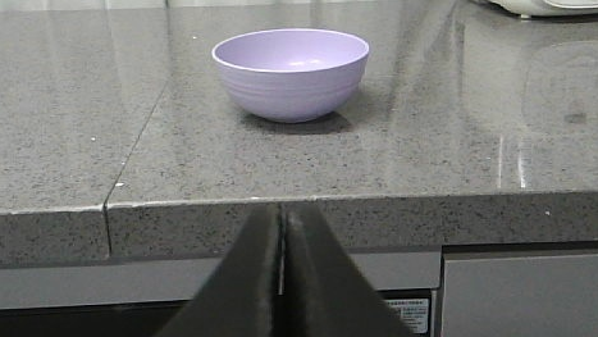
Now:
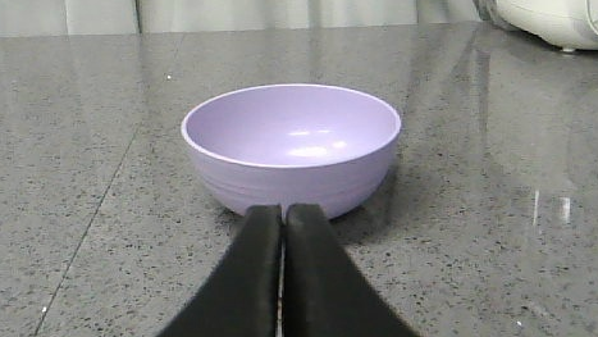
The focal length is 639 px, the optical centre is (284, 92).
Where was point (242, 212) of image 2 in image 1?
[255, 109]
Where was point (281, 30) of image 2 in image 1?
[286, 4]
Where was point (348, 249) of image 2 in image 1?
[329, 134]
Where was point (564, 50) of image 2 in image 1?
[521, 17]
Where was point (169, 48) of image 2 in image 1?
[193, 18]
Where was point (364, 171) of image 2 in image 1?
[340, 76]
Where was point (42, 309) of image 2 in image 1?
[122, 163]
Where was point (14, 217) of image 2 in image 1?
[91, 119]
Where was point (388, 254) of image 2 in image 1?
[357, 136]
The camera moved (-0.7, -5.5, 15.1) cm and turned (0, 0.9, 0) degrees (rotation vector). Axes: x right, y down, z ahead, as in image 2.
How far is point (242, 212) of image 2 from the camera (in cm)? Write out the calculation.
In image 1: (255, 109)
Lens distortion: small
Without the rotation = (255, 109) rotated by (0, -0.9, 0) degrees = (245, 109)
Shift in y = 109 - 212 = -103 px
Pixels from centre = 109 - 92 = 17 px
Depth = (focal length × move down - pixels from centre × move ahead) / shift = (639 × (-5.5) - 17 × 15.1) / (-103) = (-3514.5 - 256.7) / (-103) = -3771.2 / (-103) = 36.6 cm
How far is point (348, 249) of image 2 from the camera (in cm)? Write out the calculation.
In image 1: (329, 134)
Lens distortion: small
Without the rotation = (329, 134) rotated by (0, -0.9, 0) degrees = (319, 134)
Shift in y = 134 - 249 = -115 px
Pixels from centre = 134 - 92 = 42 px
Depth = (focal length × move down - pixels from centre × move ahead) / shift = (639 × (-5.5) - 42 × 15.1) / (-115) = (-3514.5 - 634.2) / (-115) = -4148.7 / (-115) = 36.1 cm
